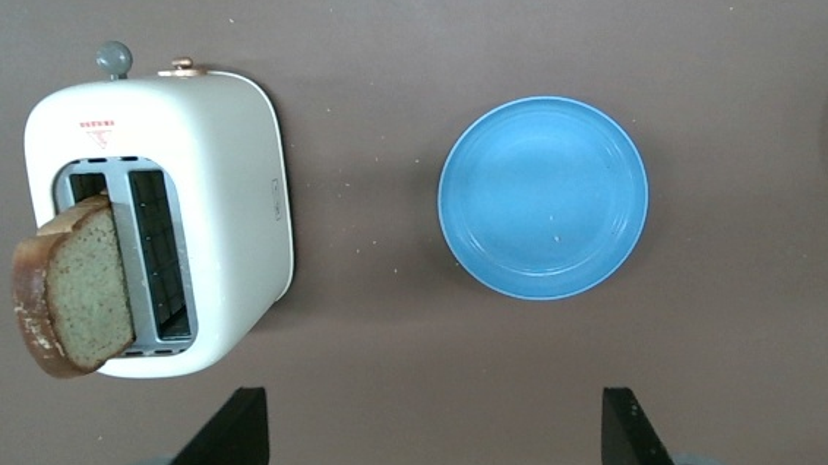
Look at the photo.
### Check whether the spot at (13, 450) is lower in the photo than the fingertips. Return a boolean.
true

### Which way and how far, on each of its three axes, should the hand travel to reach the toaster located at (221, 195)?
left 17.4 cm, then up 3.2 cm, then forward 25.2 cm

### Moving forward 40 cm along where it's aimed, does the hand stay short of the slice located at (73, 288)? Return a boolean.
false

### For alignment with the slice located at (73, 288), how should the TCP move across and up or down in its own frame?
left 24.8 cm, then down 2.3 cm

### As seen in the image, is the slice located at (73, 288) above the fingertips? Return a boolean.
true

